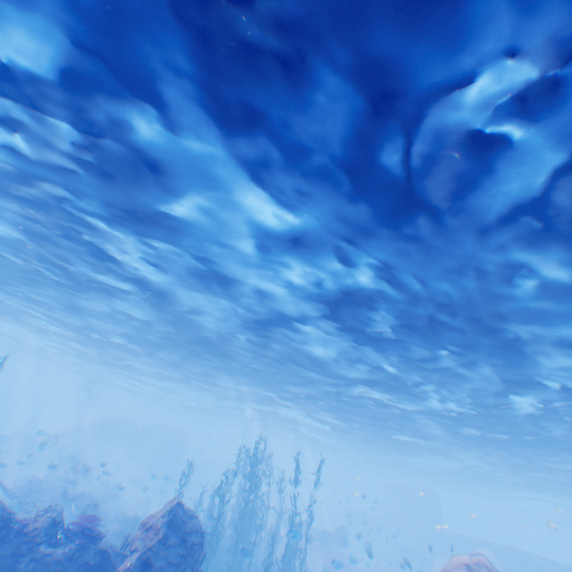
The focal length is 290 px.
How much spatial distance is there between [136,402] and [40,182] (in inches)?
2392

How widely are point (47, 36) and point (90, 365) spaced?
40.6 metres

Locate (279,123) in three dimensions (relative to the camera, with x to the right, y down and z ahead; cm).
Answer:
(-16, -383, 675)

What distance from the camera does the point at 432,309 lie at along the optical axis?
11.0 metres

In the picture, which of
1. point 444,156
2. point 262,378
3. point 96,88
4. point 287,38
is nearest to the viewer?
point 287,38

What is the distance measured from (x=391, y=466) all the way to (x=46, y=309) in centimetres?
5008

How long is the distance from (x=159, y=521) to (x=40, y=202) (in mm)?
12686

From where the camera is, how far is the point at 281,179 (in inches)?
313

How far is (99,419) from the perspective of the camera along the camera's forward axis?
133ft

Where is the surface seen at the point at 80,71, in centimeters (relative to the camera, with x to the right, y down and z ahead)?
(-494, -516, 689)

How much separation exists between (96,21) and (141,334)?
20006 mm

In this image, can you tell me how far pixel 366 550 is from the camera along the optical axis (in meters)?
14.9

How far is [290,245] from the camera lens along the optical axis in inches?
395

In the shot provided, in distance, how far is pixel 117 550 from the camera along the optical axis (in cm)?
1025

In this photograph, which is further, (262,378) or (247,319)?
(262,378)

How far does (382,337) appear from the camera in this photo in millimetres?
13625

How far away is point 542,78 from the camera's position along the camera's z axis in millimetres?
5031

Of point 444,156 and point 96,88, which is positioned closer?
point 444,156

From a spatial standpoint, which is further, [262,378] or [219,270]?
[262,378]

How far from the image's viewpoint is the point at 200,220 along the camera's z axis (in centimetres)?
1009

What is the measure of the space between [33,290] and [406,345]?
962 inches

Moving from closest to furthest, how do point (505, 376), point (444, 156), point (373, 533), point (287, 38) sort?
point (287, 38), point (444, 156), point (505, 376), point (373, 533)

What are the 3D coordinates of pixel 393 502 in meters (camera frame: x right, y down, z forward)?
(17.13, 34.48, 45.50)
